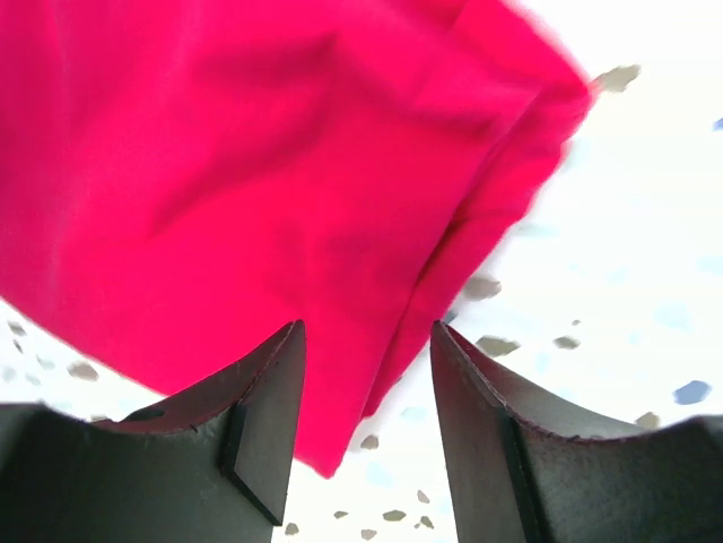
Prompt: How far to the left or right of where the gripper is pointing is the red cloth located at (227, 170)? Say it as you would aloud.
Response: left: six centimetres

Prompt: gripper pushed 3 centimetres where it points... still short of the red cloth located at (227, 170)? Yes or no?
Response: yes

